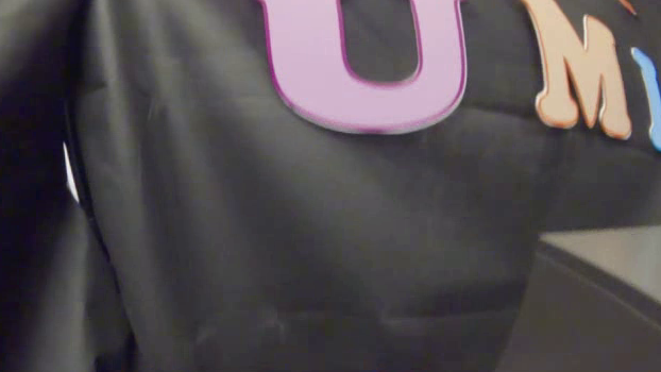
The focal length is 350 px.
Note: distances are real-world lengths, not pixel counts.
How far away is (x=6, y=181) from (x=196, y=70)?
20.7cm

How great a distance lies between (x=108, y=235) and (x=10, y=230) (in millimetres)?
103

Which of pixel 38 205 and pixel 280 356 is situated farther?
pixel 280 356

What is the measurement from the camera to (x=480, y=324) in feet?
1.162

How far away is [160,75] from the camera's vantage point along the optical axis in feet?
0.874

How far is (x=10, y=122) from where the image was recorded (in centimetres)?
21.1

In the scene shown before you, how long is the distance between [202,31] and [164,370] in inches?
15.83

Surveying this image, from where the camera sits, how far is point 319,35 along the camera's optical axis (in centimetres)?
27.4

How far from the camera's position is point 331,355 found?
332 mm

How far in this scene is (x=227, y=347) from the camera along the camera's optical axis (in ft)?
1.027

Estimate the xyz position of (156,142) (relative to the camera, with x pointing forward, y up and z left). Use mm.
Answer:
(275, 49, 146)

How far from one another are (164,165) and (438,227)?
0.259 metres

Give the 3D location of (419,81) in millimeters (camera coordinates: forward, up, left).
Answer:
(294, 109, -81)

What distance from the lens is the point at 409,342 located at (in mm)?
343

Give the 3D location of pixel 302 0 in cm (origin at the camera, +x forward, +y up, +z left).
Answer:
(26.5, 18.9, 1.4)

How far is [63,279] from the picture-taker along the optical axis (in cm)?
24.7

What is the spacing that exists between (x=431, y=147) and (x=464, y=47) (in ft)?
0.396

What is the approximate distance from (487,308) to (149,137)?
1.328ft

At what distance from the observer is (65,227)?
26.8cm
